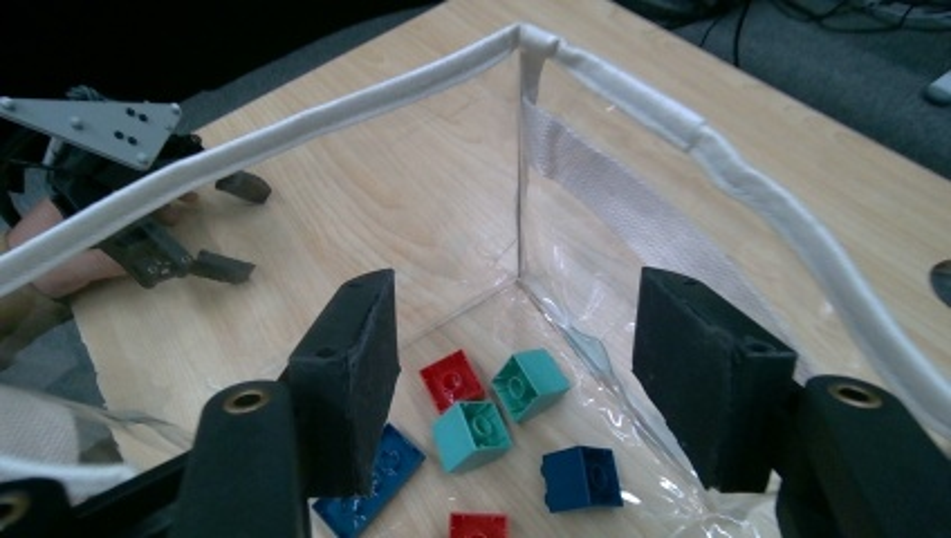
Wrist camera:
1. Any idea how wide the teal block at (469,431) is?
[a] 0.018 m
[b] 0.067 m
[c] 0.028 m
[d] 0.043 m
[d]
